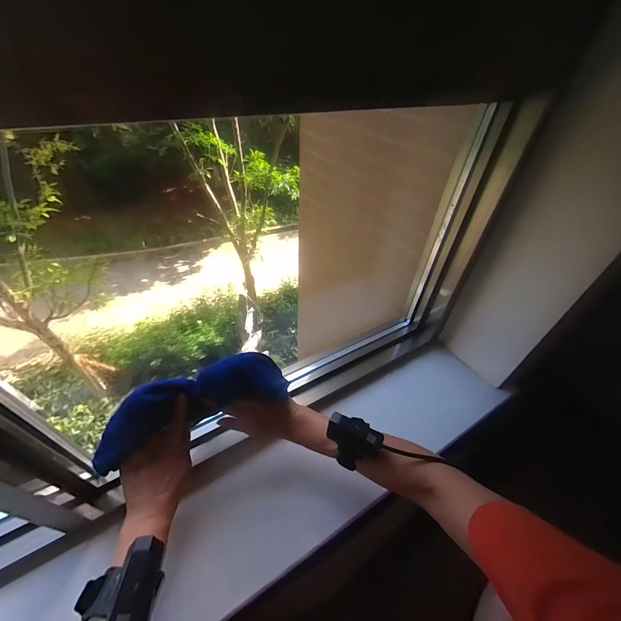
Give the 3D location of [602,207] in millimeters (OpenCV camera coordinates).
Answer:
(394, -139, 379)

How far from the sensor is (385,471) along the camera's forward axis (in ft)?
1.19

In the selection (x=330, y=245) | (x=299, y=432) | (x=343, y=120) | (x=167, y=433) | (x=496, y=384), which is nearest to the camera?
(x=167, y=433)

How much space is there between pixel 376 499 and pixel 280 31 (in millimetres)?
719

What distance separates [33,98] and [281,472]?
63.3 cm

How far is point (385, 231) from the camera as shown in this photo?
76.4 cm

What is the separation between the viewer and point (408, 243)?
27.04 inches

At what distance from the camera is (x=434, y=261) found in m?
0.57

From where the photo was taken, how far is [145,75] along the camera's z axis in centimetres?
42.4

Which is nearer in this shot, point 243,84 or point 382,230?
point 243,84

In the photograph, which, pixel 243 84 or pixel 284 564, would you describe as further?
pixel 243 84

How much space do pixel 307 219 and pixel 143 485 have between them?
40.09 inches

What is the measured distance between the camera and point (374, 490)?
0.43 metres

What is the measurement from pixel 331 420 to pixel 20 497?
361mm

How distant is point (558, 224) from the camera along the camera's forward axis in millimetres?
463

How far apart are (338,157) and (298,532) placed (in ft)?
2.98

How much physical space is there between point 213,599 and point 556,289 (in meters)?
0.71

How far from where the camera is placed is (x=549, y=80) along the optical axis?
347mm

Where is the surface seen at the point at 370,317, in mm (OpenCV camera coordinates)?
(205, 23, 965)

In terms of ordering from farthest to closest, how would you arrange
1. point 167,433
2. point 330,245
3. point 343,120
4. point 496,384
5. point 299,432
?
point 330,245, point 343,120, point 496,384, point 299,432, point 167,433

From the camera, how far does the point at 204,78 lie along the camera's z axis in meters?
0.45

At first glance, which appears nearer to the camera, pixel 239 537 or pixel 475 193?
pixel 239 537

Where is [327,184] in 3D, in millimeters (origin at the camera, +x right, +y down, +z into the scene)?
(56, -427, 952)
